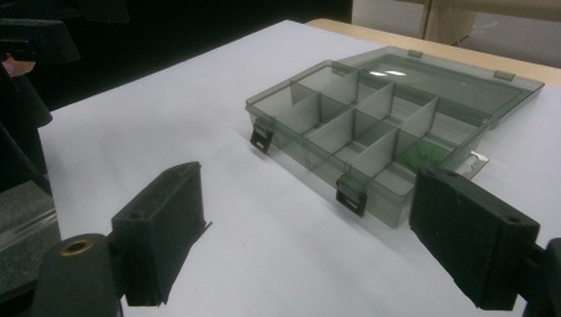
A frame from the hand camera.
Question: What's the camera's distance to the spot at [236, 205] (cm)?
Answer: 26.0 centimeters.

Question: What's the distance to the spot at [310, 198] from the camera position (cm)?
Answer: 25.5 centimeters.

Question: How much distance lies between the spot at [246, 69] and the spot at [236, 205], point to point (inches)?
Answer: 11.2 inches.

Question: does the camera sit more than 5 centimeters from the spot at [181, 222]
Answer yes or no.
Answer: Yes.

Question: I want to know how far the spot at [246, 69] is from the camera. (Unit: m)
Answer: 0.471 meters.

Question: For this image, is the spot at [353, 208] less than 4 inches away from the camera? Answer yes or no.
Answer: No.

